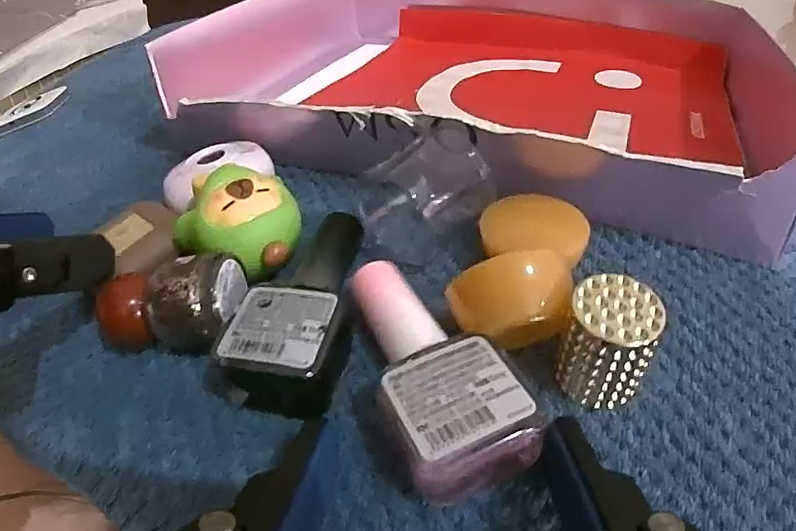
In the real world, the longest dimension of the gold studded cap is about 37 millimetres.
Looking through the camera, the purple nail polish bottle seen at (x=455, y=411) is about 114 millimetres away.
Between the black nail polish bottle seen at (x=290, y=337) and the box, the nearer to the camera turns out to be the black nail polish bottle.
